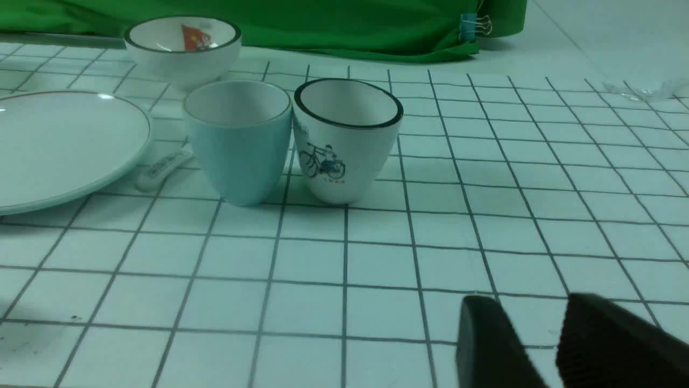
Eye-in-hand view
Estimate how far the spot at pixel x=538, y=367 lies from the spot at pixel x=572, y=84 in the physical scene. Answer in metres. 0.438 metres
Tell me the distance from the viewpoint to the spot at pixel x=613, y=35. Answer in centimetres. 76.4 centimetres
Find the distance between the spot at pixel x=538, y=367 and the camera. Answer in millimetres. 276 millimetres
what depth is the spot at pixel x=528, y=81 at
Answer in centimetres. 59.9 centimetres
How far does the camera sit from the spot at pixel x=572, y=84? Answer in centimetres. 60.3 centimetres
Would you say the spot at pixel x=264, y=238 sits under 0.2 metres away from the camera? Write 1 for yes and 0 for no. 0
